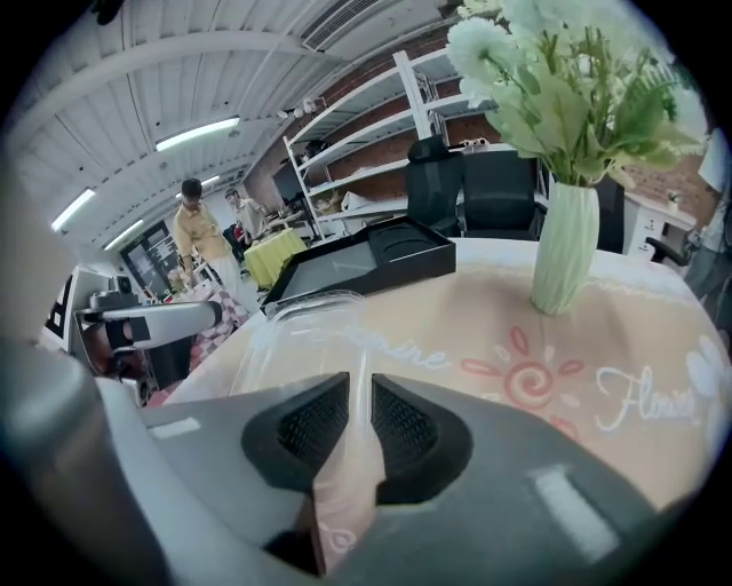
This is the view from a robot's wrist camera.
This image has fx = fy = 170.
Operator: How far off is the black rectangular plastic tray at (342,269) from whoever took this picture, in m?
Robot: It's 0.33 m away.
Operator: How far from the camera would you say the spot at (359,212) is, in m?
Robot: 2.07 m, roughly.
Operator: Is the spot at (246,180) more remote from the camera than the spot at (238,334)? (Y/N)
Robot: Y
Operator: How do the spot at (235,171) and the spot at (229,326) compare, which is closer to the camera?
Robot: The spot at (229,326) sits closer.
